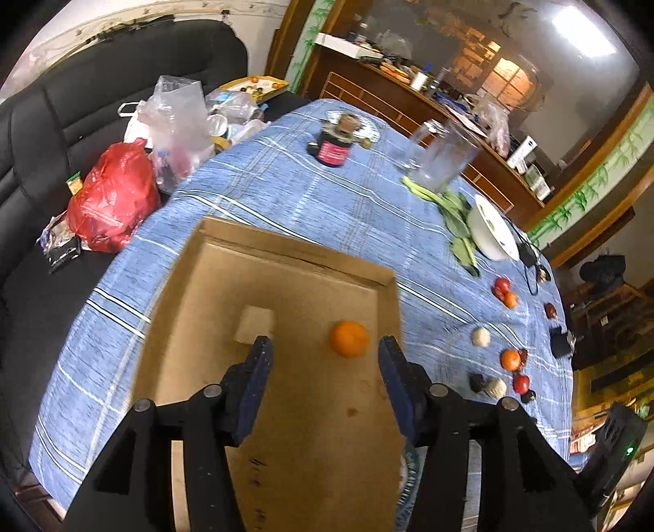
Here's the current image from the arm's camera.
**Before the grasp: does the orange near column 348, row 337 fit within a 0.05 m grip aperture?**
Yes

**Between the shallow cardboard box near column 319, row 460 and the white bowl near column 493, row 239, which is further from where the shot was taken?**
The white bowl

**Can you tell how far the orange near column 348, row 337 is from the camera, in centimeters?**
21.3 cm

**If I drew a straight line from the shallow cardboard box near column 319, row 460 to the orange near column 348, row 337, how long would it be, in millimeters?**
114 mm

